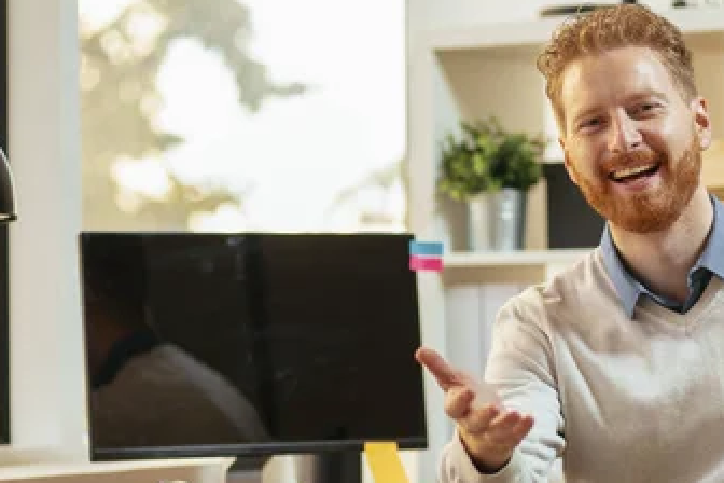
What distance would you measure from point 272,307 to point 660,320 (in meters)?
0.83

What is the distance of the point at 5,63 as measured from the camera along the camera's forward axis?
3593mm

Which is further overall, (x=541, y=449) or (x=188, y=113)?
(x=188, y=113)

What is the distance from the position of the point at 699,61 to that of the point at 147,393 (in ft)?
5.64

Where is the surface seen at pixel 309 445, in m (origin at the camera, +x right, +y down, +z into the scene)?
(-0.09, 0.33, 3.08)

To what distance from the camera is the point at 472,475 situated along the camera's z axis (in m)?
2.27

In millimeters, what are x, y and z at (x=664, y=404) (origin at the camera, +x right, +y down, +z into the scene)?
(383, 206, 2395)

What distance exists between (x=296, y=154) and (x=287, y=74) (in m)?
0.17

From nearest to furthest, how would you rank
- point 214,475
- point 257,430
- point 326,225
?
point 257,430 → point 214,475 → point 326,225

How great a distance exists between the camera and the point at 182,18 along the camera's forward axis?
12.9 feet

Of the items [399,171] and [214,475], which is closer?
[214,475]

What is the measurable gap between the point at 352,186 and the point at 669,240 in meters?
1.88

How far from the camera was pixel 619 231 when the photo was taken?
2.50m

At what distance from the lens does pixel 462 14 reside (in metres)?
4.40

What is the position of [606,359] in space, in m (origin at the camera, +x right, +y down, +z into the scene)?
(0.32, 0.15, 2.46)

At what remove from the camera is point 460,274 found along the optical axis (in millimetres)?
4077

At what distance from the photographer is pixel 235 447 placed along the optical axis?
119 inches

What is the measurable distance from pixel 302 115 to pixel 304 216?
0.73 ft

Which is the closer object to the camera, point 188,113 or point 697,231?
point 697,231

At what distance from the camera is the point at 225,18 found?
13.2ft

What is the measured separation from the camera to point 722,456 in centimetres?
238

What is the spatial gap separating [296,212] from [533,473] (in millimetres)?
1927

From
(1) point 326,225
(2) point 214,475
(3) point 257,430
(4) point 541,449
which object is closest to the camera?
(4) point 541,449
